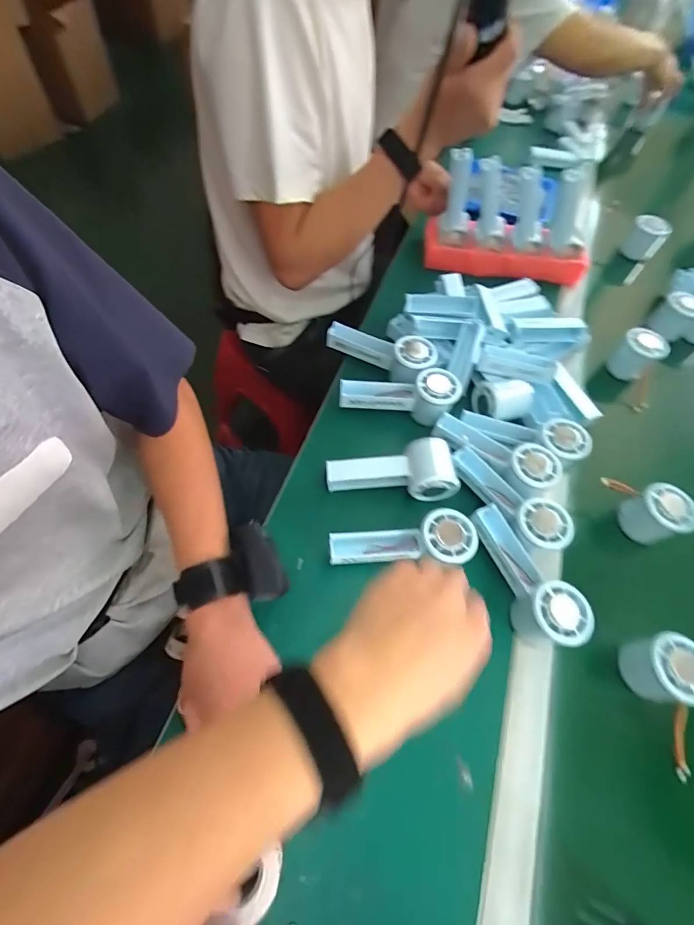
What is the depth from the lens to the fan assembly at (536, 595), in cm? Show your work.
Edges: (471, 517), (590, 638)
Real span parallel to the image plane ≈ 18.1 cm
Span in the image = √((590 − 471)² + (638 − 517)²) = 170 px
Focal length ≈ 410 px
Distance = focal length × real span ÷ span in the image = 410 × 18.1 ÷ 170 = 43.7 cm
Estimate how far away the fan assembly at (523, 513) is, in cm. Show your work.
Edges: (463, 446), (565, 549)
Real span parallel to the image plane ≈ 16.8 cm
Span in the image = √((565 − 463)² + (549 − 446)²) = 145 px
Distance = focal length × real span ÷ span in the image = 410 × 16.8 ÷ 145 = 47.5 cm
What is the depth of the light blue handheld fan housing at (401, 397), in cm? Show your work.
Edges: (338, 397), (461, 397)
Real span parallel to the image plane ≈ 16.2 cm
Span in the image = 461 − 338 = 123 px
Distance = focal length × real span ÷ span in the image = 410 × 16.2 ÷ 123 = 54.0 cm
